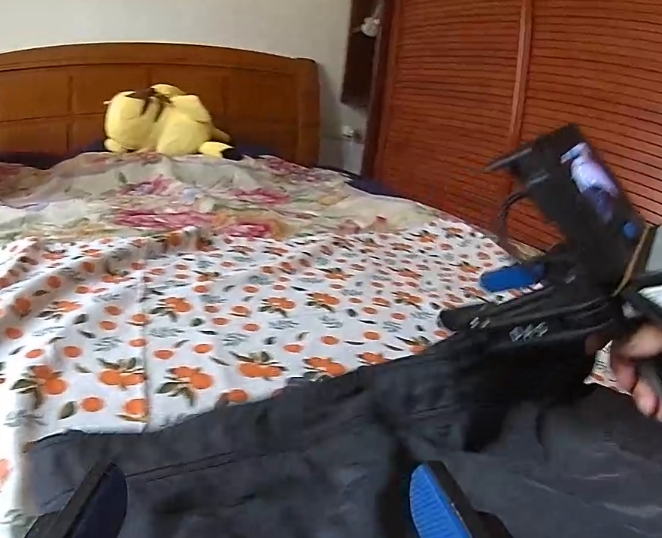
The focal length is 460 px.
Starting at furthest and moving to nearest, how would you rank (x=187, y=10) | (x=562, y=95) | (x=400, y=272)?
(x=187, y=10) → (x=562, y=95) → (x=400, y=272)

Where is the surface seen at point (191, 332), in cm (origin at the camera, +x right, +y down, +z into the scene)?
(-14.7, 6.6, 47.3)

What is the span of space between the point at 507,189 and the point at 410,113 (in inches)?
20.14

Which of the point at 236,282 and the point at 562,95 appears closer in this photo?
the point at 236,282

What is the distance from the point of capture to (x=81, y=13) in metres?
1.42

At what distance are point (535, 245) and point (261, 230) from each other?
70.2 cm

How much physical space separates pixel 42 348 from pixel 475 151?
4.093 feet

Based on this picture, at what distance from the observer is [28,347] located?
37.2cm

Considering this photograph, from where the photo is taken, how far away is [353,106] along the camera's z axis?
1987mm

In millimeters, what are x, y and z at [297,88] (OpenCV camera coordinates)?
(-119, -763, 1852)

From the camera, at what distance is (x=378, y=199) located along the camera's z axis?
3.793ft

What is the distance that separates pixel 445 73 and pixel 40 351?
1.42 meters

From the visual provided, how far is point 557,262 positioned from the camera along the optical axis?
27.6 cm

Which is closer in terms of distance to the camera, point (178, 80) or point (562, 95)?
point (562, 95)

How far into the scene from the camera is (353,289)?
0.66 metres

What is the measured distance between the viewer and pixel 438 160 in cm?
145.2

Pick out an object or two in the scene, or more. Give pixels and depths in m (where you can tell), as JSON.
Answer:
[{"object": "yellow plush toy", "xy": [162, 120], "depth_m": 1.468}, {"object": "floral blanket", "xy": [189, 201], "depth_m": 1.103}, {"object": "bed", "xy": [54, 314], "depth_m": 0.450}, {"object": "wardrobe", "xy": [617, 34]}]

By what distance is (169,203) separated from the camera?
1.09m
